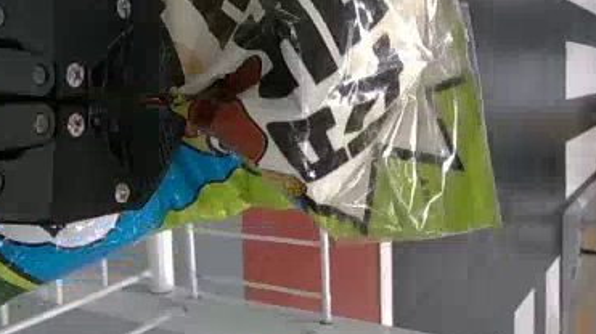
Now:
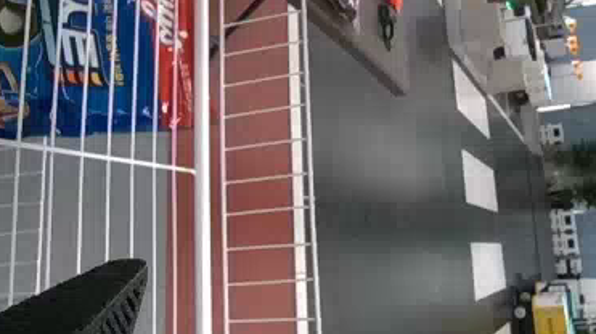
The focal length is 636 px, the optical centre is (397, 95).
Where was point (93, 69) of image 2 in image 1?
out of view
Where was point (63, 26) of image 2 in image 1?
out of view
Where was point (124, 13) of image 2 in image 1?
out of view
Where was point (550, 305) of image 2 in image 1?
out of view
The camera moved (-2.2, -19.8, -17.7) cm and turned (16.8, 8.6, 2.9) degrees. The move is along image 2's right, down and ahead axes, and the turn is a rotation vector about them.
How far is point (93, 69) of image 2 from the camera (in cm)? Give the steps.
Same point in image 1: out of view, so can't triangulate
Depth ≈ 48.1 cm
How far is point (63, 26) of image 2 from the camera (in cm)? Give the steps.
Same point in image 1: out of view, so can't triangulate
Depth ≈ 46.8 cm
